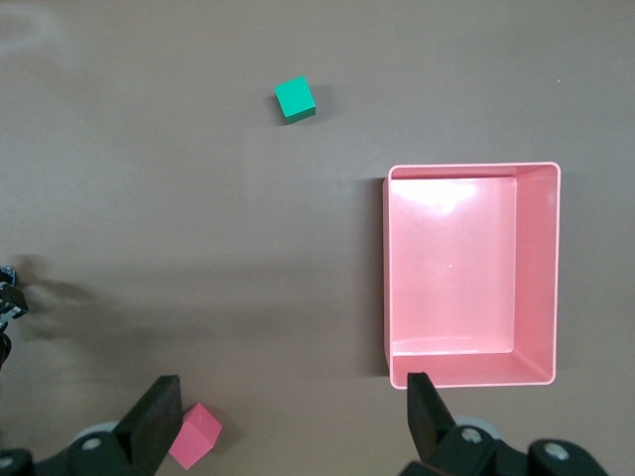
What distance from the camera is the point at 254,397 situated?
0.661 m

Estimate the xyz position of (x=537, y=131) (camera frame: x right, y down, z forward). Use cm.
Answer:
(35.6, -17.7, 62.3)

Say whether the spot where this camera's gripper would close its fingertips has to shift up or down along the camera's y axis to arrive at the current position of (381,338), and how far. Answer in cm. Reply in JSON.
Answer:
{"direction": "down", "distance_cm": 10.9}

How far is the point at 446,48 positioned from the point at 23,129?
70.4cm

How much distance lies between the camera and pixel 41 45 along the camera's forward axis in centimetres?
61.5

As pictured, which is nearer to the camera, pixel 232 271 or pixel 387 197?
pixel 387 197

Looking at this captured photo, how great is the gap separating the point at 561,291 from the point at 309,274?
0.427 meters

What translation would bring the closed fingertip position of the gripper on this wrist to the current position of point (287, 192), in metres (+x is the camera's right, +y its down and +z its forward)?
(-0.043, -0.137, 0.469)

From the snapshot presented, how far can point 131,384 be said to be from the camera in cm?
65.9

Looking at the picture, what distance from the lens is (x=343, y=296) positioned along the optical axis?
25.44 inches

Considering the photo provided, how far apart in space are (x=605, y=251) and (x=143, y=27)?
0.846 m

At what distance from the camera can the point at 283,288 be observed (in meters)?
0.646

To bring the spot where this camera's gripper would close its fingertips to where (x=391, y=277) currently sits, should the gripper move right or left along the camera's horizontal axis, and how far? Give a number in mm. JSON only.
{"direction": "right", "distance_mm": 118}

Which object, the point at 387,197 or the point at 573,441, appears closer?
the point at 387,197

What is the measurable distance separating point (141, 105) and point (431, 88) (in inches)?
18.59

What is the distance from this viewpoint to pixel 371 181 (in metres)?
0.631

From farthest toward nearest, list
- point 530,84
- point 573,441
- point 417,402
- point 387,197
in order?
point 573,441
point 530,84
point 387,197
point 417,402

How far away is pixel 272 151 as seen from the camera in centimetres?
62.8

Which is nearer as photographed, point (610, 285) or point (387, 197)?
point (387, 197)

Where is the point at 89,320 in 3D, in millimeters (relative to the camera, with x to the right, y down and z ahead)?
(-394, 139, 651)

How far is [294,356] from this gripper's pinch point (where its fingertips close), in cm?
51.2

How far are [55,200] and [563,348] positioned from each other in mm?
895

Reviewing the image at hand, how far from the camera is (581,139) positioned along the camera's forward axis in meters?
0.624

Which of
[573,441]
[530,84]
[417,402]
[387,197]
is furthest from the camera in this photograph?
[573,441]

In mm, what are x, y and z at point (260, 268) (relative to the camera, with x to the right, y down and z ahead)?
(-100, 48, 643)

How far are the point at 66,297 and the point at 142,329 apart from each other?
139 mm

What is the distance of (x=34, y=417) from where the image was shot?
664 mm
